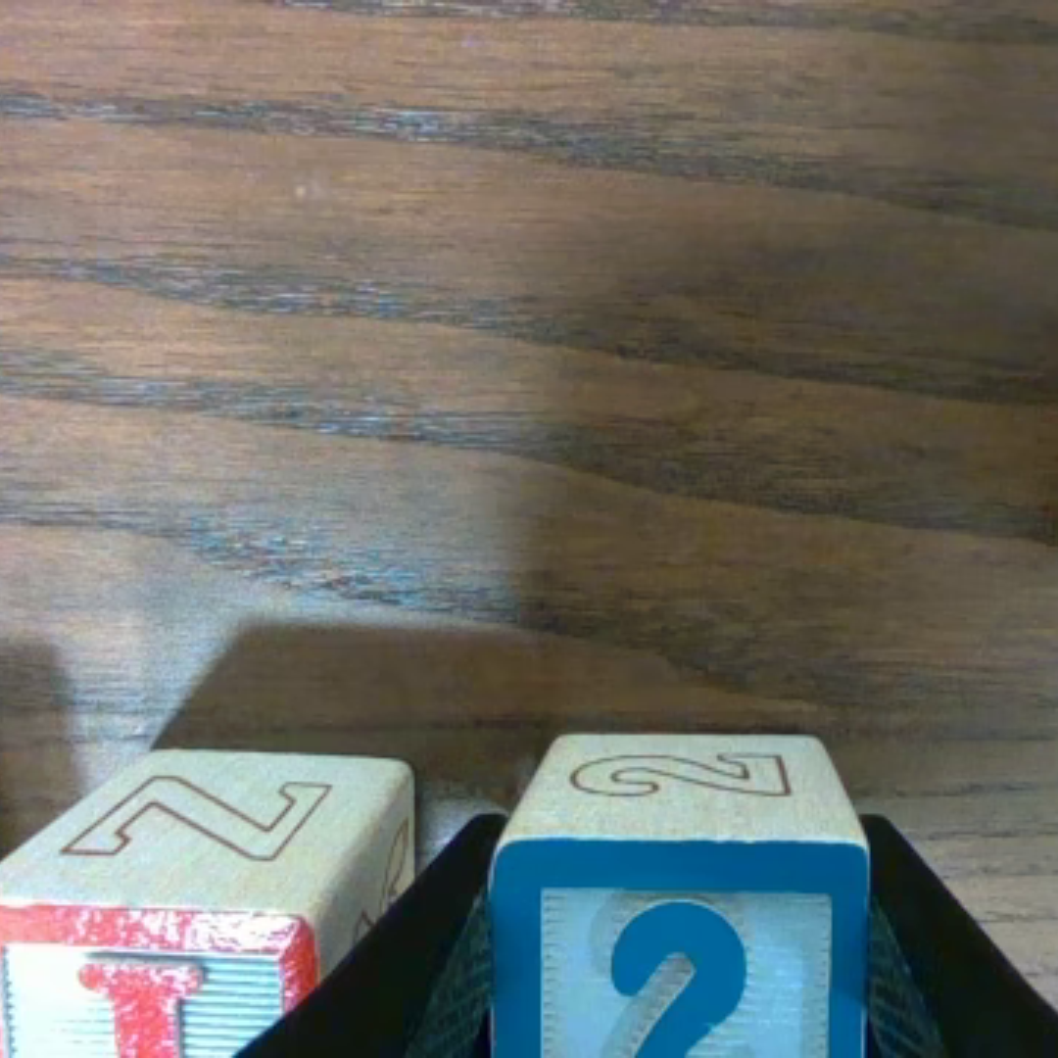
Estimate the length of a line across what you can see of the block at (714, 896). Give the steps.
Real size: about 3.0 cm
Endpoints: (492, 896), (868, 896)
Size in pixels = 868 - 492 = 376 px
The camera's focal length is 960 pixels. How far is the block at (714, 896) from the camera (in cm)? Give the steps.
Depth = focal length * real size / size in pixels = 960 * 3.0 / 376 = 7.7 cm
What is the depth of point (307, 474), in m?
0.099
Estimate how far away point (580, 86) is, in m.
0.092
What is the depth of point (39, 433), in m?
0.098
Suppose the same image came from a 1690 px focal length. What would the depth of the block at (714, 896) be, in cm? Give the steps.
Depth = focal length * real size / size in pixels = 1690 * 3.0 / 376 = 13.5 cm
